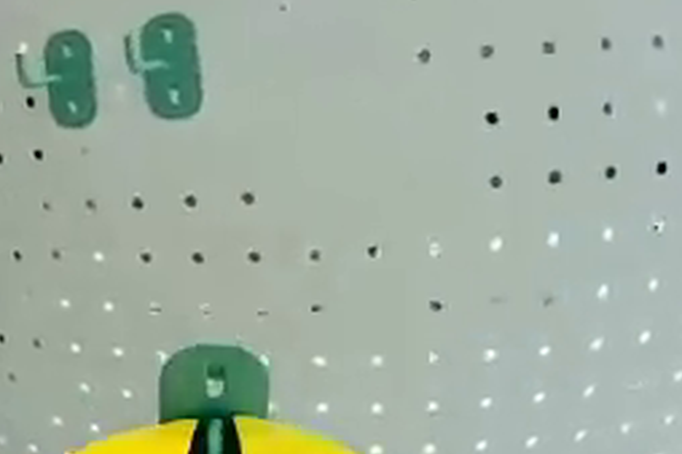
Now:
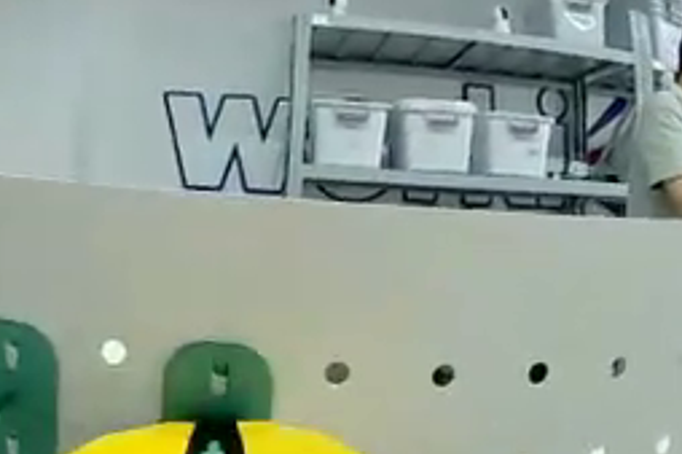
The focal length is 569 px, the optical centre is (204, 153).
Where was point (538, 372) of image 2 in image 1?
out of view
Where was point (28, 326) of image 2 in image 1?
[173, 11]
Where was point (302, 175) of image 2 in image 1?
hidden
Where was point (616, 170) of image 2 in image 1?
out of view
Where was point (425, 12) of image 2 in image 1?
out of view
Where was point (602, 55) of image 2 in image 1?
out of view
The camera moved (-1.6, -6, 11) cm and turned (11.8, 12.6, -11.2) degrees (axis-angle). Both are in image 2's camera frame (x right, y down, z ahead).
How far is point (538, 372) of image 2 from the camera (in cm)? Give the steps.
In image 1: out of view, so can't triangulate
Depth by eye ≈ 11.5 cm
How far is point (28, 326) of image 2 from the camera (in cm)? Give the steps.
In image 1: (173, 11)
Lens distortion: too large to triangulate
Depth by eye ≈ 12.8 cm
